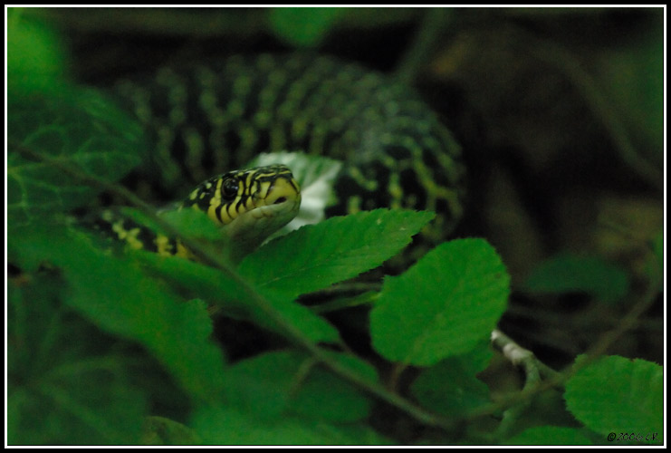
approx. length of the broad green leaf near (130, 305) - 0.088m.
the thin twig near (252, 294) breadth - 0.004m.
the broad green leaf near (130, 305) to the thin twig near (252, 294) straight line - 0.045m.
